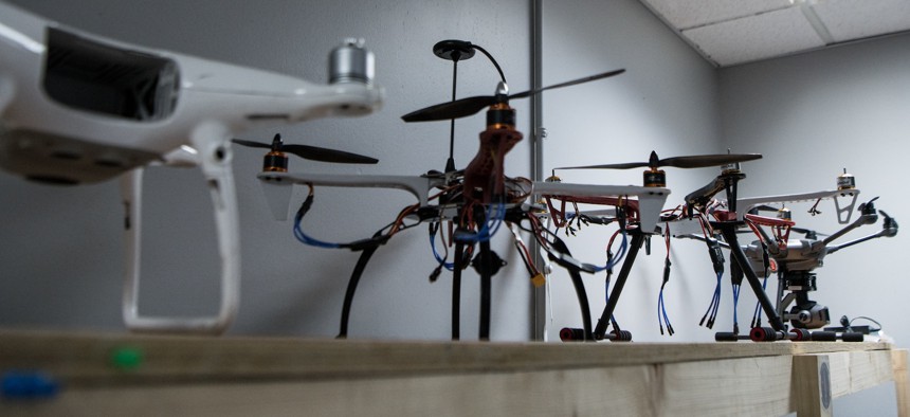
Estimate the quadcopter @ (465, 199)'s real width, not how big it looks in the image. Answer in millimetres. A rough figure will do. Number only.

347

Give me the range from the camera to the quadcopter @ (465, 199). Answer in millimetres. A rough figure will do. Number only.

894

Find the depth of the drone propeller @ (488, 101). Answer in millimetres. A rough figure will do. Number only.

861

